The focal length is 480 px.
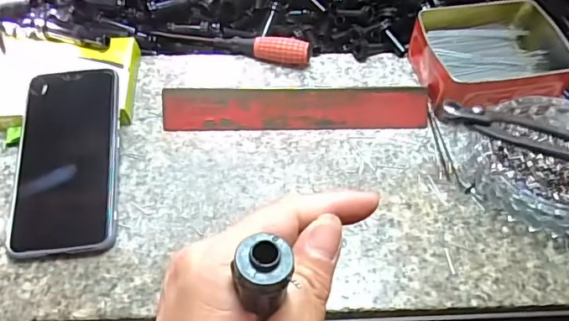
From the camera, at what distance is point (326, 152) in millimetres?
411

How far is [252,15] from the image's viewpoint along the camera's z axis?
0.503m

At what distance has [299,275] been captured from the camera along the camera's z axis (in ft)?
0.563

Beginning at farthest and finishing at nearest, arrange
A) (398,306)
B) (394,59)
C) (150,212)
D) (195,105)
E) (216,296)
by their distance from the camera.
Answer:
1. (394,59)
2. (195,105)
3. (150,212)
4. (398,306)
5. (216,296)

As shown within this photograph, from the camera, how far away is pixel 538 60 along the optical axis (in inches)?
17.72

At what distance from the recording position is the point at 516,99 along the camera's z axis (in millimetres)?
408

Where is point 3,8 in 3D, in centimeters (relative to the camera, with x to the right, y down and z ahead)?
(-28.3, -15.3, 48.4)

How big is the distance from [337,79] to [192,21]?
17.1 cm

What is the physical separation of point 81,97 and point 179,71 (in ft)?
0.328

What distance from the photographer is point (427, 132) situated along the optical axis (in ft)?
1.396

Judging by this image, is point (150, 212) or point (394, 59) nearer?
point (150, 212)

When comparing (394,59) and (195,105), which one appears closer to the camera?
(195,105)

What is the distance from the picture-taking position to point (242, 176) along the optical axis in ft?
1.294

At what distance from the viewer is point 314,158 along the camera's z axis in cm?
40.6

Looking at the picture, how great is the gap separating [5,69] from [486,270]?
434 millimetres

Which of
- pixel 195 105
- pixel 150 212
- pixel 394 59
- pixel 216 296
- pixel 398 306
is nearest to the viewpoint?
pixel 216 296

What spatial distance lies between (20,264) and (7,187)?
0.073 m

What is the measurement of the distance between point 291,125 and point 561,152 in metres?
0.208

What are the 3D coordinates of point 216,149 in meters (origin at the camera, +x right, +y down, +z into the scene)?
(-0.058, -0.009, 0.409)

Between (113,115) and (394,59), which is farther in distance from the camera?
(394,59)

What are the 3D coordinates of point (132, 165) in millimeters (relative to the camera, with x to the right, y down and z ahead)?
(-127, 4, 399)

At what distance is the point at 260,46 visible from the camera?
0.463 meters

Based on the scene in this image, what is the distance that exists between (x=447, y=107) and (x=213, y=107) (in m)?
0.193
